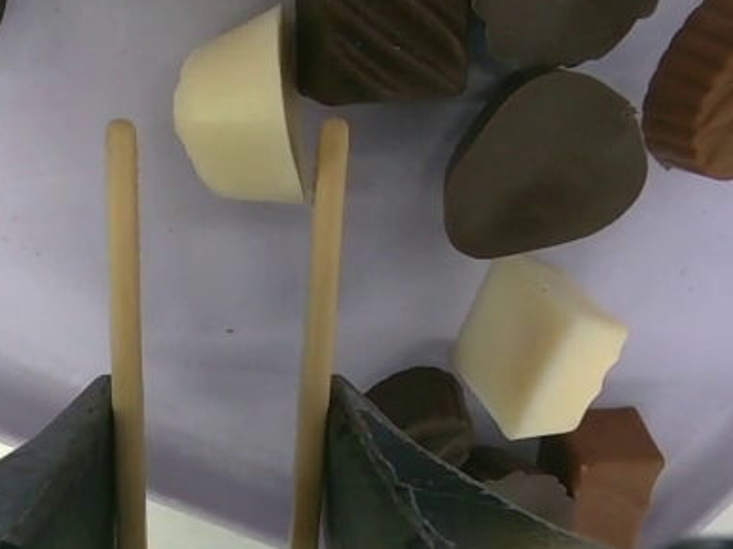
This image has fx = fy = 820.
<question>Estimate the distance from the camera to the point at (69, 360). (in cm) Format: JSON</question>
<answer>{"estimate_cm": 15.6}</answer>
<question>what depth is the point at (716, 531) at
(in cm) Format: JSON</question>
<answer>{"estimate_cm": 22.1}</answer>
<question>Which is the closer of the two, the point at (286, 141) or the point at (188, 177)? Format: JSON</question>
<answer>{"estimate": "point at (286, 141)"}</answer>
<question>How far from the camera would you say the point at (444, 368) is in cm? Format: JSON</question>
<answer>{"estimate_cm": 17.7}</answer>
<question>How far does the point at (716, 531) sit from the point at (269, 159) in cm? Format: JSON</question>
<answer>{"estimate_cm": 16.2}</answer>
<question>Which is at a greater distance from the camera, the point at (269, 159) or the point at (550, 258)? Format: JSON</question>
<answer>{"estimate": "point at (550, 258)"}</answer>
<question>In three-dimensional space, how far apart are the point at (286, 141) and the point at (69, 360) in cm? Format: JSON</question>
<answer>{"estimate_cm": 6.9}</answer>
